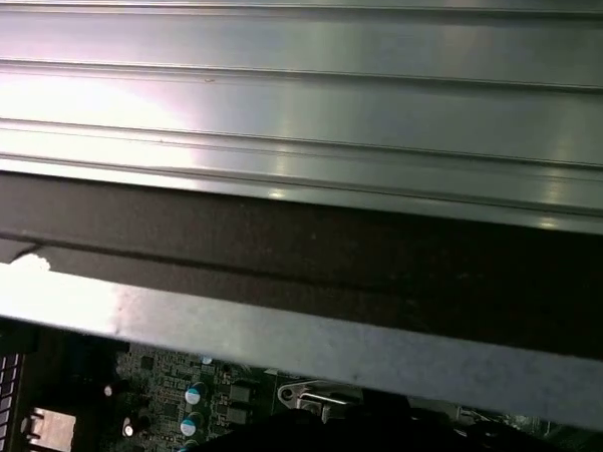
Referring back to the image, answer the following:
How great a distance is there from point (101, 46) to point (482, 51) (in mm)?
221

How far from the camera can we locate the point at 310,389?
18.2cm

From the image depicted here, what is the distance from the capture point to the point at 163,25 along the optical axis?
23.8 cm

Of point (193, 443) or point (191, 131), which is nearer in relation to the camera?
point (193, 443)

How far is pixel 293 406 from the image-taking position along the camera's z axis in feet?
0.60

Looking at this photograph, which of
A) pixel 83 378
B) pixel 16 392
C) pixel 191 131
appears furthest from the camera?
pixel 191 131

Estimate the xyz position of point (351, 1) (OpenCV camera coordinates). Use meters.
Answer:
(0.027, -0.122, 0.216)

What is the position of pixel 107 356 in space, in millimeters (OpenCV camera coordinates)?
(-101, 68, 204)

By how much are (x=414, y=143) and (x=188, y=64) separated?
5.45 inches

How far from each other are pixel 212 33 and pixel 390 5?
0.10 metres

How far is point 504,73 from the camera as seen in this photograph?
19.8cm

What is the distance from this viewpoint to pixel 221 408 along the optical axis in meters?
0.19

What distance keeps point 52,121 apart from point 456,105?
9.43 inches

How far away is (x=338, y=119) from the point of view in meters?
0.21

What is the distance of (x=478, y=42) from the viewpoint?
20.1 centimetres

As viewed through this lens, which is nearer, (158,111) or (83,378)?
(83,378)

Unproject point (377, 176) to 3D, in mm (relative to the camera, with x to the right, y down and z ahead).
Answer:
(39, -25, 203)

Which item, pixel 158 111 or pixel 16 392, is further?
pixel 158 111

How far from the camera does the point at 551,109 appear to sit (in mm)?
190

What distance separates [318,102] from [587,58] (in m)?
0.13

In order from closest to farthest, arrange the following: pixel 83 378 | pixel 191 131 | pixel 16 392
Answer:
pixel 16 392
pixel 83 378
pixel 191 131

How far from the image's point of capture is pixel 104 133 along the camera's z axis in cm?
24.1

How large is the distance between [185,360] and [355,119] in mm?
152
